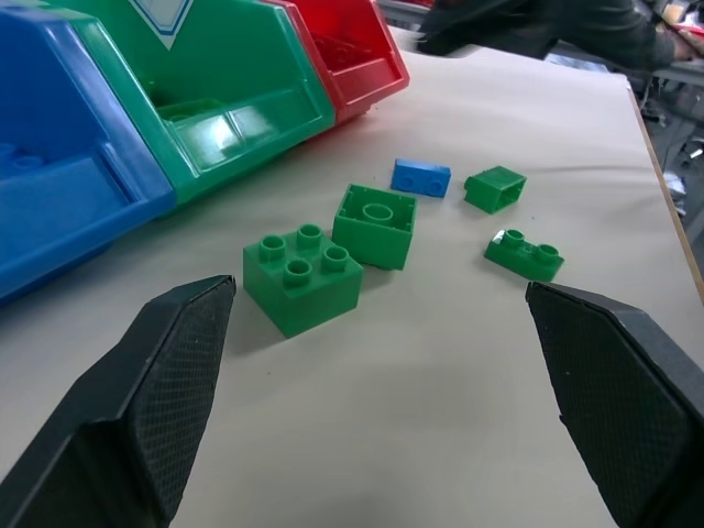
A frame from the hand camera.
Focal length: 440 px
Input: Suppose a laser rangefinder on the camera measures both. Which reflection returns later, the small green brick seen at <492, 189> or the block seen at <304, 279>?
[1] the block [2] the small green brick
Output: [2]
Input: With y measured upward from the image's bottom edge, which of the block seen at <304, 279> or the small green brick seen at <492, 189> comes first when sorting by y descending?
[1] the block [2] the small green brick
Output: [2]
Input: Suppose a bug flipped the camera feed horizontally. Would the small green brick seen at <492, 189> then show up to the left or right of the block seen at <304, 279>?
[1] left [2] right
Output: [1]
Input: To pan the camera from the small green brick seen at <492, 189> toward the block seen at <304, 279>, which way should it turn, left or right?
[1] left [2] right
Output: [1]
